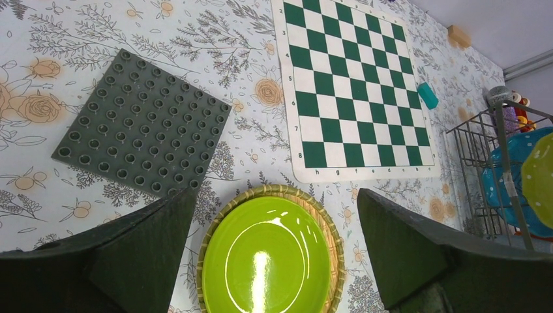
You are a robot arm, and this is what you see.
1. In the camera image, does the dark studded baseplate fail to be on the gripper's left?
1: no
2: yes
1: no
2. Taking x to grow rightward, would the offset dx = x_object - x_centre for the dark studded baseplate be positive or negative?
1: positive
2: negative
2: negative
